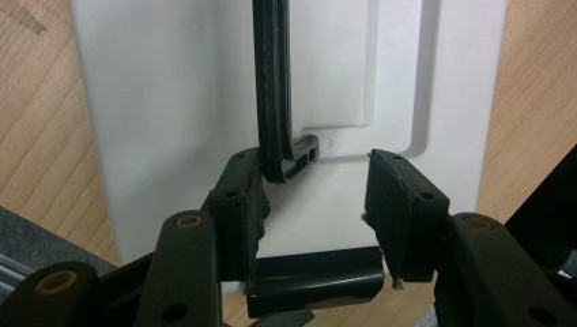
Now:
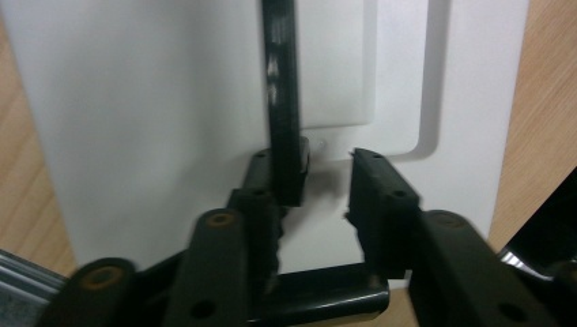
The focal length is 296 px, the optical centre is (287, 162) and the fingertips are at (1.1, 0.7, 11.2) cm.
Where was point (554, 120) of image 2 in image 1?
[530, 130]
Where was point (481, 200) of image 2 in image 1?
[465, 199]
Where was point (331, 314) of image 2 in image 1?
[323, 294]
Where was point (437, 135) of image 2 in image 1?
[426, 139]
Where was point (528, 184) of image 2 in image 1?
[508, 187]
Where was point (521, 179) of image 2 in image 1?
[502, 182]
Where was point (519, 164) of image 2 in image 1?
[500, 168]
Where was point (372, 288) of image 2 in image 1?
[366, 270]
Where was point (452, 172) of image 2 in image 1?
[439, 172]
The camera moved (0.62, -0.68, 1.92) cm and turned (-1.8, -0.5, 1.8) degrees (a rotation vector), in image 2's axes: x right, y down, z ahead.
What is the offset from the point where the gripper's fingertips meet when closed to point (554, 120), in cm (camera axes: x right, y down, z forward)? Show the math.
Same point in image 1: (530, 130)
Lens distortion: small
Corrected for the turn = (530, 130) rotated by (1.8, 0.5, -1.8) degrees = (534, 113)
Parallax in x = 534 - 554 = -20 px
Pixels from centre = 534 - 287 = 247 px
Depth = (focal length × move right - pixels from centre × move ahead) / parallax = (296 × 0.62 - 247 × 1.92) / (-20) = (183.52 - 474.24) / (-20) = -290.72 / (-20) = 14.5 cm
Right of the camera ≈ 13.3 cm
Down from the camera ≈ -2.1 cm
Offset = (right, down, depth) - fingertips = (13.3, -2.1, 14.5) - (1.1, 0.7, 11.2) = (12.2, -2.8, 3.3) cm
If I closed now, would that point be between the fingertips? no
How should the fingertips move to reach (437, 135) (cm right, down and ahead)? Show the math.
Same point in image 1: (426, 139)
Lens distortion: small
Corrected for the turn = (426, 139) rotated by (1.8, 0.5, -1.8) degrees = (429, 125)
Parallax in y = 125 - 135 = -10 px
Pixels from centre = 125 - 162 = -37 px
Depth = (focal length × move down - pixels from centre × move ahead) / parallax = (296 × (-0.68) - (-37) × 1.92) / (-10) = (-201.28 - (-71.04)) / (-10) = -130.24 / (-10) = 13.0 cm
Right of the camera = (x - centre x) × depth / focal length = (437 - 287) × 13.0 / 296 = 6.6 cm
Down from the camera = (y - centre y) × depth / focal length = (135 - 162) × 13.0 / 296 = -1.2 cm
Offset = (right, down, depth) - fingertips = (6.6, -1.2, 13.0) - (1.1, 0.7, 11.2) = (5.5, -1.9, 1.8) cm
If I closed now, would that point be between the fingertips? no
